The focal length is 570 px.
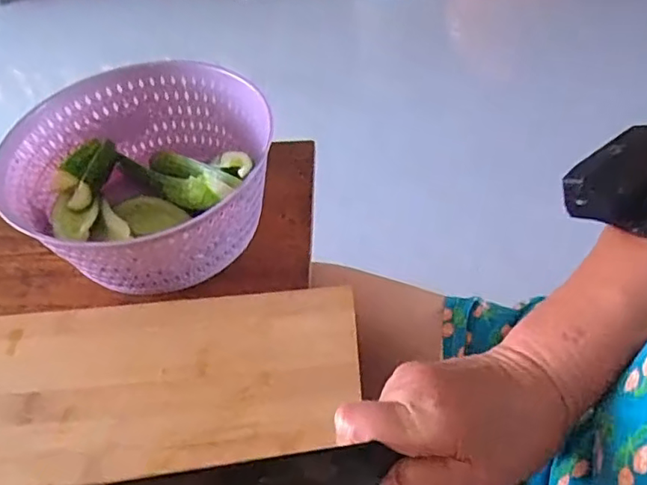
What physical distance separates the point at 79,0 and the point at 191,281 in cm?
170.3

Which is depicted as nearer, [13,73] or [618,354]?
[618,354]

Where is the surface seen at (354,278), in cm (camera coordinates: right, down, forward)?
(2.7, 3.2, 50.0)

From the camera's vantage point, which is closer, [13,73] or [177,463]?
[177,463]

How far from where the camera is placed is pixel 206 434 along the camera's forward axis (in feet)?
1.222

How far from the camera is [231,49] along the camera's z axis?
199.5 cm

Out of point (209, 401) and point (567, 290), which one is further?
point (209, 401)

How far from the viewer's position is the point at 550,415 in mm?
285

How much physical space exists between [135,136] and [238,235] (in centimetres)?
17.8

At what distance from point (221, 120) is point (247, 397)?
0.273 meters

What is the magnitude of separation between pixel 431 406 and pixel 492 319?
0.217 m

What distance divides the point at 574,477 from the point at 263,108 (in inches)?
13.89

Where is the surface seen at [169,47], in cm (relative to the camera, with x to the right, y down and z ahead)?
(-52.9, -67.0, 196.4)

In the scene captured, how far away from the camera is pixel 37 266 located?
50.1cm

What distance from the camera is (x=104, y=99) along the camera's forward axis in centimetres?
52.7

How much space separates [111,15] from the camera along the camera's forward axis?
6.086ft

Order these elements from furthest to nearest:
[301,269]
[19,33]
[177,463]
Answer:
[19,33] → [301,269] → [177,463]

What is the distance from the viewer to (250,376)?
395 millimetres

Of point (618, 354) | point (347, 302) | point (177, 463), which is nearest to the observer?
point (618, 354)

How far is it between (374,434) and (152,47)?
6.426 feet

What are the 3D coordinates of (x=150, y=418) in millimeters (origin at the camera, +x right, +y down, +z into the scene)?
(-113, 115, 385)

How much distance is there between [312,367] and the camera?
39.6 centimetres

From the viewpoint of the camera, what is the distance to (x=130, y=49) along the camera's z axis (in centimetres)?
195.8
